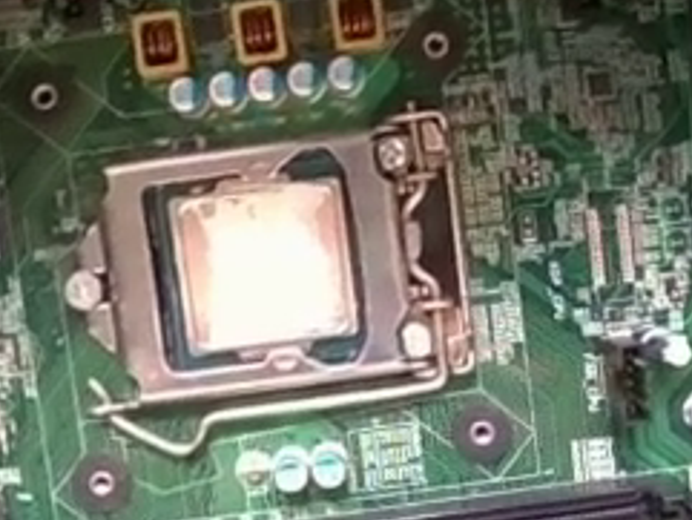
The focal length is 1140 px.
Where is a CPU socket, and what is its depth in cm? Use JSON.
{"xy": [268, 271], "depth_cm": 21.5}
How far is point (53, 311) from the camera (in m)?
0.221
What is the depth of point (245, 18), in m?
0.210
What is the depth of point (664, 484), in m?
0.220
